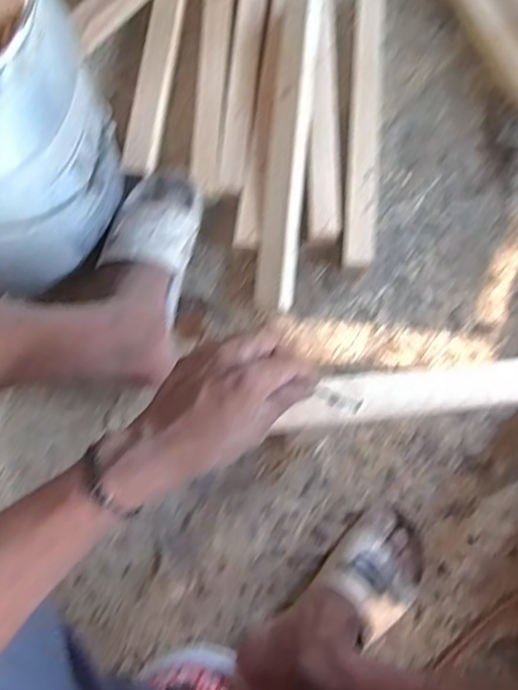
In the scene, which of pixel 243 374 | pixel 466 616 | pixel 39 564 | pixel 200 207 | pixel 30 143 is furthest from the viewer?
pixel 200 207

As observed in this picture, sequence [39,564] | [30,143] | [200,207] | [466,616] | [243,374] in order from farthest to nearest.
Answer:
[200,207] > [466,616] > [30,143] > [243,374] > [39,564]

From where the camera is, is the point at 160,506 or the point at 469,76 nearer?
the point at 160,506

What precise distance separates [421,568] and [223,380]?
40.7cm

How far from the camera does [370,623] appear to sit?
63.8 cm

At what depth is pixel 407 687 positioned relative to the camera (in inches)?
20.43

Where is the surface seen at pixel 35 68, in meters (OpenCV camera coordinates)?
(-0.177, -0.221, 0.499)

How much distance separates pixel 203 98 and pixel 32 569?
644 millimetres

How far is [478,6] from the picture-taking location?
33.35 inches

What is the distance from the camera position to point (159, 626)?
0.705m

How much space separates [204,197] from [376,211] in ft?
0.719

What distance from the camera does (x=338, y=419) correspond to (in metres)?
0.483

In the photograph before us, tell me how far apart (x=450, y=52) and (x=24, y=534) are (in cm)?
82.1

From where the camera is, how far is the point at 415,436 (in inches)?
28.76

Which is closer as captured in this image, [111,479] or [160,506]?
[111,479]

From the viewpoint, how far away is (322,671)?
55.3 centimetres

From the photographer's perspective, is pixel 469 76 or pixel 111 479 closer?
pixel 111 479

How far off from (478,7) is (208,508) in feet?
2.554

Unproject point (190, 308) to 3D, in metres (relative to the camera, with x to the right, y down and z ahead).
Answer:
(-0.085, -0.047, 0.786)

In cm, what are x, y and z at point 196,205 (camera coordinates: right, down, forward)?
(-7.7, -17.6, 77.2)

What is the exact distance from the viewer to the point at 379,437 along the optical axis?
0.736 m

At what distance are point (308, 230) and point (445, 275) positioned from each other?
188 mm

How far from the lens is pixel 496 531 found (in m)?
0.705
